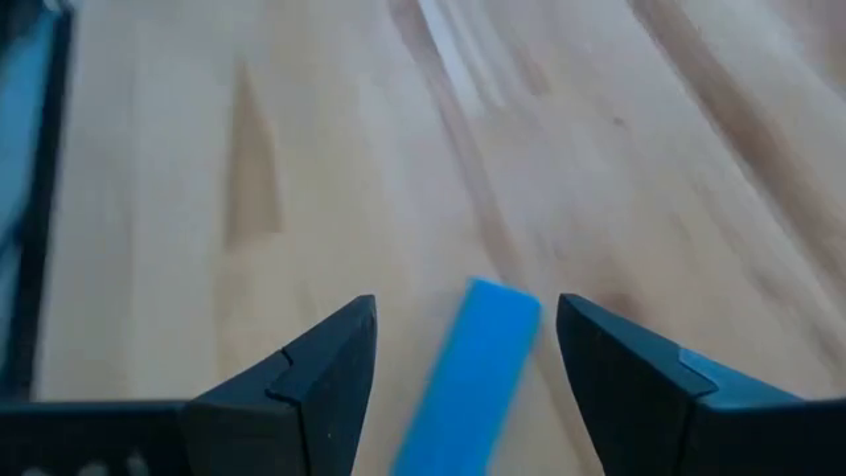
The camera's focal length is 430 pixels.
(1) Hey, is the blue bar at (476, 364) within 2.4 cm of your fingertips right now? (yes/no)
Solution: no
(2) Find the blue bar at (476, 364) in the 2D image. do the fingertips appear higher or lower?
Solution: higher
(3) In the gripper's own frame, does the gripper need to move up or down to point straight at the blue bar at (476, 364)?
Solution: down
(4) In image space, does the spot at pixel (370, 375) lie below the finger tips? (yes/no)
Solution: yes
